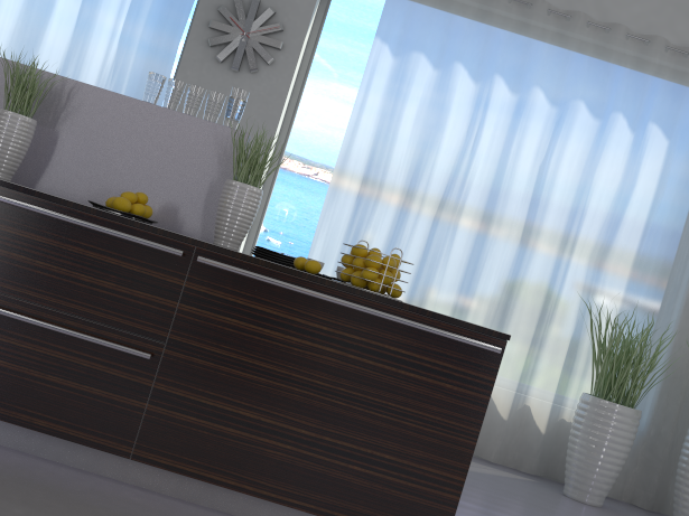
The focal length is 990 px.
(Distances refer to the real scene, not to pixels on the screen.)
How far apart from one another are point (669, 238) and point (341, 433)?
422 cm

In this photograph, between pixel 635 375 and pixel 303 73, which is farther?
pixel 303 73

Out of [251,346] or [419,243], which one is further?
[419,243]

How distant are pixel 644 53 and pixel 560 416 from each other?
8.39ft

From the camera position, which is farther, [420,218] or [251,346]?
[420,218]

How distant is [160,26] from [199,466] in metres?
4.18

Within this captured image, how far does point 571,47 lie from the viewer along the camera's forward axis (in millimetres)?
6764

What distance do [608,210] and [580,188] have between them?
24 centimetres

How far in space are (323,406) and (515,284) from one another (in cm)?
371

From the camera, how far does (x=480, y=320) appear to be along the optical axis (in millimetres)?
6733

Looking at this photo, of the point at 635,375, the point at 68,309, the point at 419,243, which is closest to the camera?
the point at 68,309

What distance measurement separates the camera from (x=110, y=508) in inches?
118

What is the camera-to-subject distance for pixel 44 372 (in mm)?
3286

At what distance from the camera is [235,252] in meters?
3.31

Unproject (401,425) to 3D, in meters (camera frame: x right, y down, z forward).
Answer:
(0.19, 0.56, 3.30)

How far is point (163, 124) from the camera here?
379cm

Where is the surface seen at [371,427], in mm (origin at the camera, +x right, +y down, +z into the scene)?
(89, 563, 3303)

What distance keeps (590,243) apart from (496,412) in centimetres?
131

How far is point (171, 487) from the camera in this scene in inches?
132

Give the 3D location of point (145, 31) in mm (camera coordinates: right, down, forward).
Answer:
(-1360, -1543, 6785)

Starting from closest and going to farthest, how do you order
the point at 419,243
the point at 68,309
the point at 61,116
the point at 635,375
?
the point at 68,309, the point at 61,116, the point at 635,375, the point at 419,243

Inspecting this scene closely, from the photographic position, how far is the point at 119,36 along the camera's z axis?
671 centimetres

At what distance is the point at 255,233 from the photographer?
6909mm
